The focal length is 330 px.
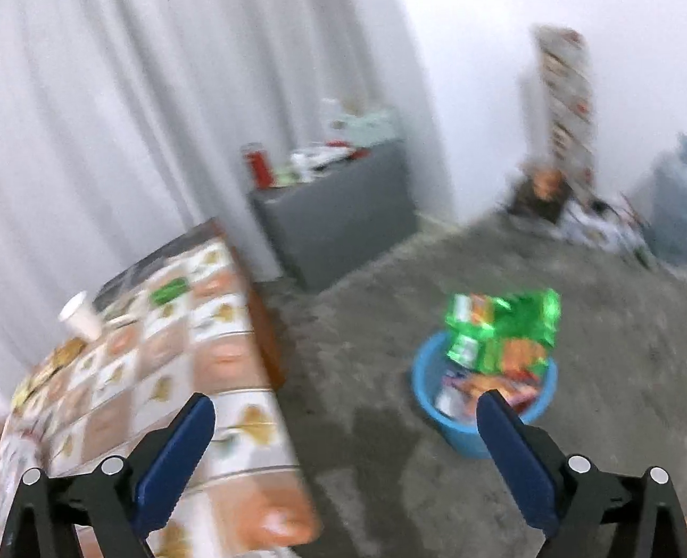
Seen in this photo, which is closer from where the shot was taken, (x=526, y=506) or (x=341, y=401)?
(x=526, y=506)

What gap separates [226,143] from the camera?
1105mm

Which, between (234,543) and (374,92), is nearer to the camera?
(234,543)

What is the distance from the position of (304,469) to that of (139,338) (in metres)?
0.470

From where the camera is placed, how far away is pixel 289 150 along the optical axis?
1305 mm

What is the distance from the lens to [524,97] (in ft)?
3.954

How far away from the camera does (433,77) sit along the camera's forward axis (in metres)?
1.002

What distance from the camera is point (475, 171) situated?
124.3cm

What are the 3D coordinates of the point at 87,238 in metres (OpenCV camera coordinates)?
(-0.981, -0.179, 0.975)

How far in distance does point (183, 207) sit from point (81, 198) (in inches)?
17.55

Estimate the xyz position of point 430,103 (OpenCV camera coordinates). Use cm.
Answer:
(31.5, -64.9, 105.7)

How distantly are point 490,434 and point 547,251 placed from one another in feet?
3.811

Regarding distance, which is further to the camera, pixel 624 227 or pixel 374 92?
pixel 374 92

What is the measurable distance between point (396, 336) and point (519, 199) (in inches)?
26.85

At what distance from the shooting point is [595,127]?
907mm

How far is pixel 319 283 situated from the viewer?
1181mm

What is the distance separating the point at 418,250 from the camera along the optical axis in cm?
126.5
